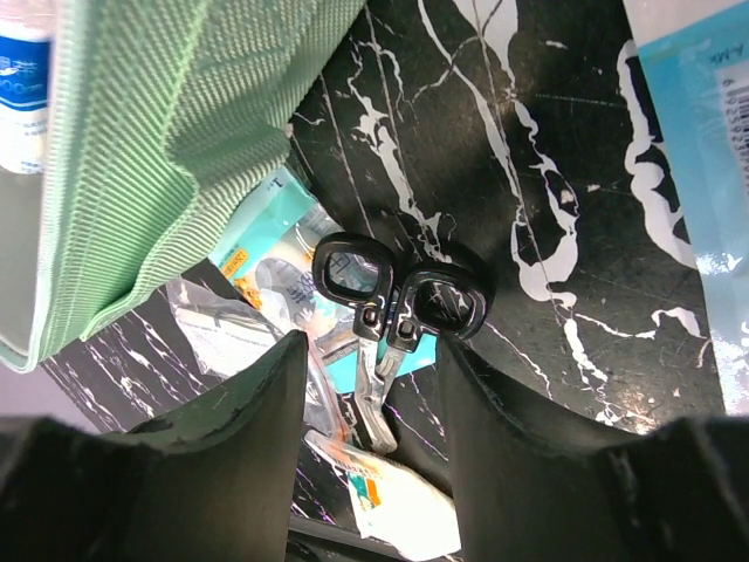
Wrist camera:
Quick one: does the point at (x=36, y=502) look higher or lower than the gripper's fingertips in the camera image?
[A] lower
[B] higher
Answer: A
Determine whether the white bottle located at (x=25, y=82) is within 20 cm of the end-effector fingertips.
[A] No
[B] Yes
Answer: B
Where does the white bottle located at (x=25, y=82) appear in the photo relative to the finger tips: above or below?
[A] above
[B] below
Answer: A
